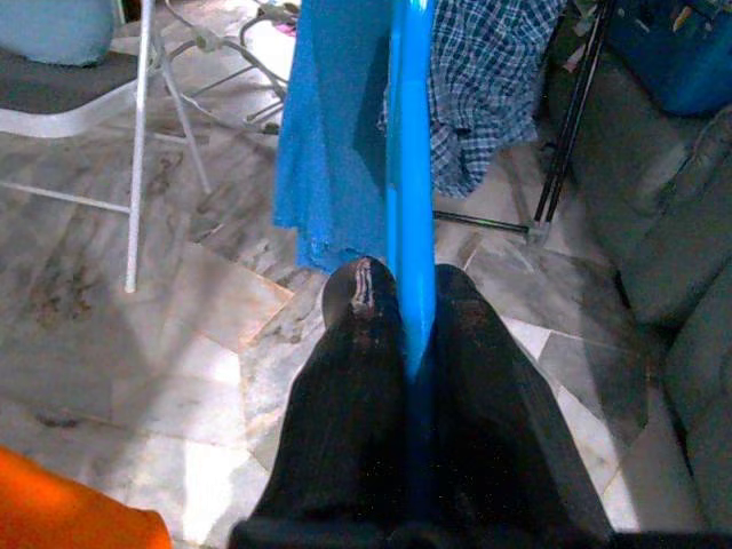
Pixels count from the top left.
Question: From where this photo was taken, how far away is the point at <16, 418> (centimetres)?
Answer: 81.7cm

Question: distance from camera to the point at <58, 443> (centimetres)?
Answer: 79.3cm

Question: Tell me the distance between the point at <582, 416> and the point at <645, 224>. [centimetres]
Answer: 45.9cm

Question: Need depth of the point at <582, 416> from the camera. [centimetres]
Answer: 91.1cm

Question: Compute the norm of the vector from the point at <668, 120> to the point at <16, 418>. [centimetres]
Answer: 138.2cm

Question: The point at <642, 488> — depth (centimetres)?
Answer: 83.0cm

